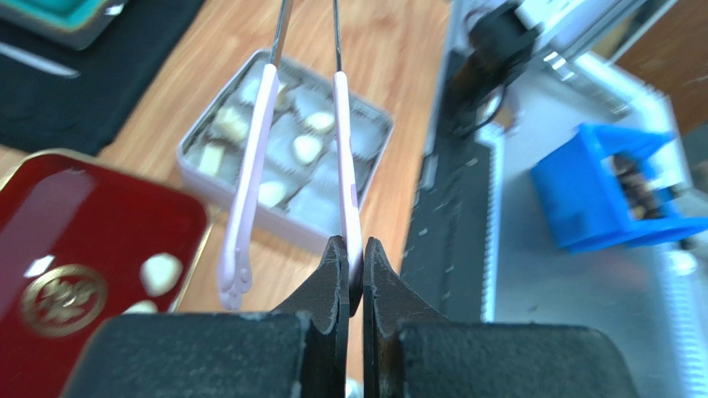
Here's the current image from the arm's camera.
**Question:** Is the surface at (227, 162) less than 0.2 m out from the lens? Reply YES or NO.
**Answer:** NO

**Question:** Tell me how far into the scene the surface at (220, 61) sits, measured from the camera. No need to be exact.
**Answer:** 0.45 m

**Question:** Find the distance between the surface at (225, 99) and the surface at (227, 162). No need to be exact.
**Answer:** 0.07 m

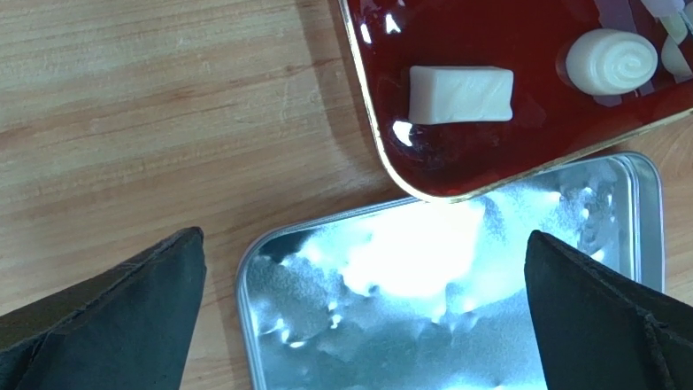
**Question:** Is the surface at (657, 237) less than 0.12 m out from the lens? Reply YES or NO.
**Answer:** NO

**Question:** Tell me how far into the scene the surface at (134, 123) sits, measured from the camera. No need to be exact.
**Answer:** 0.19 m

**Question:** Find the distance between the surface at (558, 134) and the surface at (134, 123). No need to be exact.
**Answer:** 0.16 m

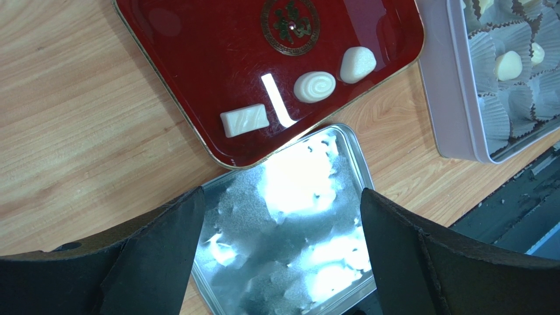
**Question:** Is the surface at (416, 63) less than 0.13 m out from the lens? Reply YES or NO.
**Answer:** NO

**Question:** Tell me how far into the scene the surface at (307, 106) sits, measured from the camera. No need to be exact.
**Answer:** 0.26 m

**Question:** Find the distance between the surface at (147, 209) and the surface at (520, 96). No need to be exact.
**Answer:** 0.41 m

